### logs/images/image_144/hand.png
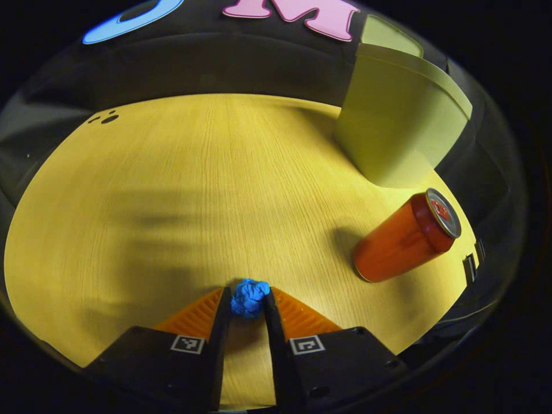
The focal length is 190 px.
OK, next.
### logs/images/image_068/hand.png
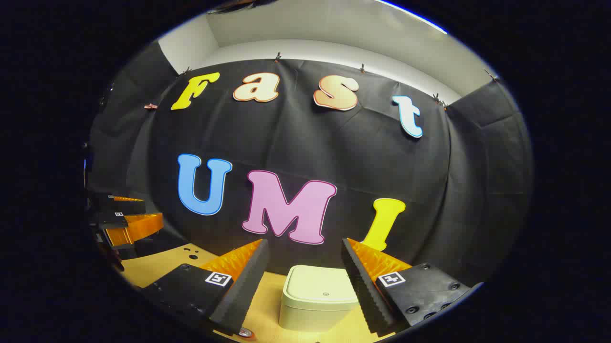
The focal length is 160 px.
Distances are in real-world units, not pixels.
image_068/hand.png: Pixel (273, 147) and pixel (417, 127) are 701 mm apart.
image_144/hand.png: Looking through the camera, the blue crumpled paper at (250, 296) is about 122 mm away.
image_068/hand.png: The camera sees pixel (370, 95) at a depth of 590 mm.
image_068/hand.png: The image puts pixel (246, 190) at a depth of 579 mm.
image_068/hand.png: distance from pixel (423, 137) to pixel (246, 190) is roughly 874 mm
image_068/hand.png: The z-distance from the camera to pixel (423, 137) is 577 mm.
